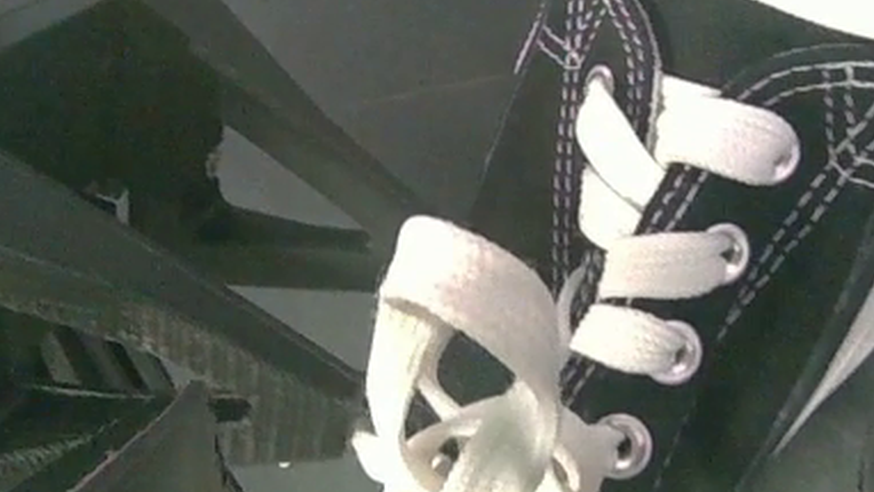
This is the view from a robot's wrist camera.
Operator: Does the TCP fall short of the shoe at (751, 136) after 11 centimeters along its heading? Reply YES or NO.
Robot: NO.
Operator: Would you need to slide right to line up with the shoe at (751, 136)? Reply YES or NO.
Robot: YES.
